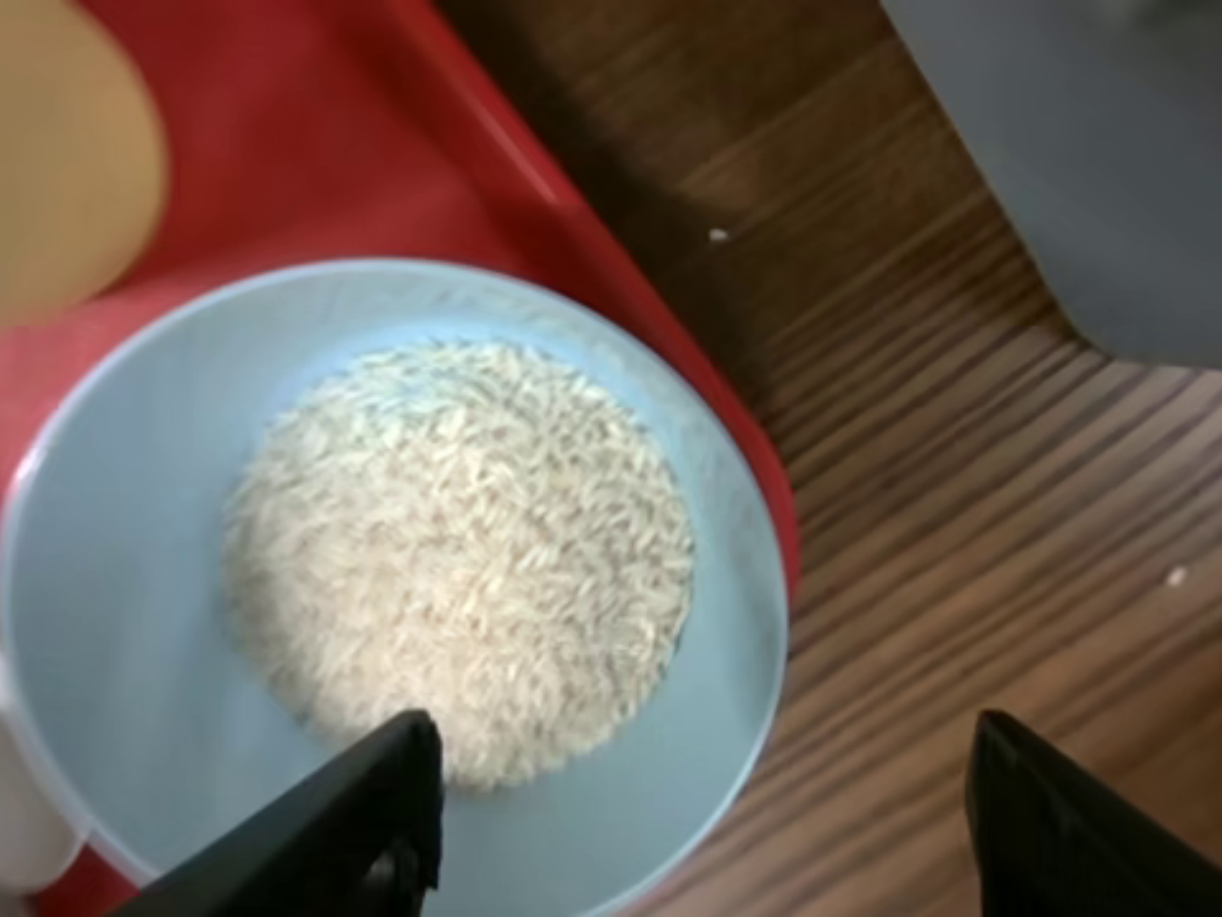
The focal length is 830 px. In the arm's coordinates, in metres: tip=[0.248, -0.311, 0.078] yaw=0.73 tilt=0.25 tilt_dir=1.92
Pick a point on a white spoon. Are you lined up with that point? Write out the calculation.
White spoon: pixel (16, 841)
Where the gripper would land: (673, 549)
Offset right in the picture ≈ -0.135 m
Offset up in the picture ≈ -0.061 m
Picture right, in the arm's axes = (cos(yaw), sin(yaw)) = (cos(0.73), sin(0.73)) = (0.745, 0.667)
Picture up, in the arm's axes = (-sin(yaw), cos(yaw)) = (-0.667, 0.745)
Move = offset right * picture right + offset up * picture up = -0.135 * (0.745, 0.667) + (-0.061) * (-0.667, 0.745) = (-0.060, -0.135) m
Goal = tip + move = (0.248, -0.311) + (-0.060, -0.135) = (0.188, -0.446) m
Distance to move = sqrt((-0.060)^2 + (-0.135)^2) = 0.148 m
Lined up (within 0.02 m)? 0.148 >= 0.02, so no
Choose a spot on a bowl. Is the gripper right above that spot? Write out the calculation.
Bowl: pixel (164, 742)
Where the gripper would land: (673, 549)
Offset right in the picture ≈ -0.090 m
Offset up in the picture ≈ -0.027 m
Picture right, in the arm's axes = (cos(yaw), sin(yaw)) = (cos(0.73), sin(0.73)) = (0.745, 0.667)
Picture up, in the arm's axes = (-sin(yaw), cos(yaw)) = (-0.667, 0.745)
Move = offset right * picture right + offset up * picture up = -0.090 * (0.745, 0.667) + (-0.027) * (-0.667, 0.745) = (-0.049, -0.080) m
Goal = tip + move = (0.248, -0.311) + (-0.049, -0.080) = (0.199, -0.391) m
Distance to move = sqrt((-0.049)^2 + (-0.080)^2) = 0.094 m
Lined up (within 0.02 m)? 0.094 >= 0.02, so no
